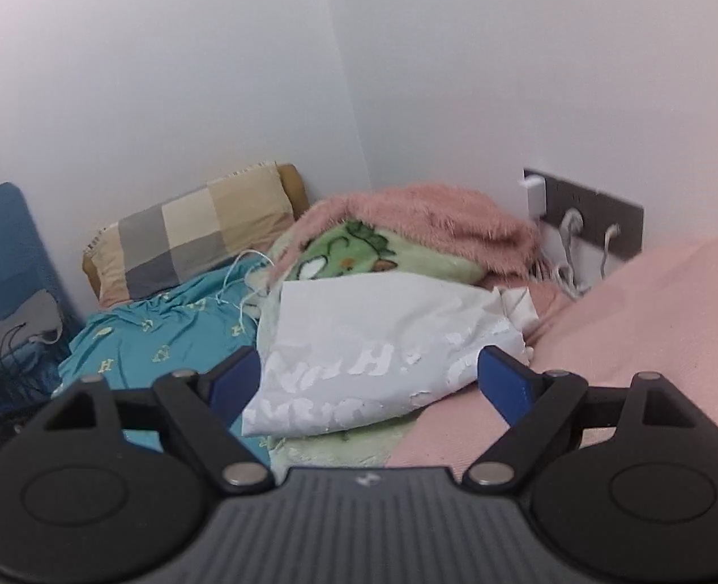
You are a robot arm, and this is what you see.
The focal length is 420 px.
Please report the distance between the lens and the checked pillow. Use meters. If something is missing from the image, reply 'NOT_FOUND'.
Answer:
~1.199 metres
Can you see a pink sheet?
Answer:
Yes
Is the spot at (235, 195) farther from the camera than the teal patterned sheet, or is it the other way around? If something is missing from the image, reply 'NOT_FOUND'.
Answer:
The spot at (235, 195)
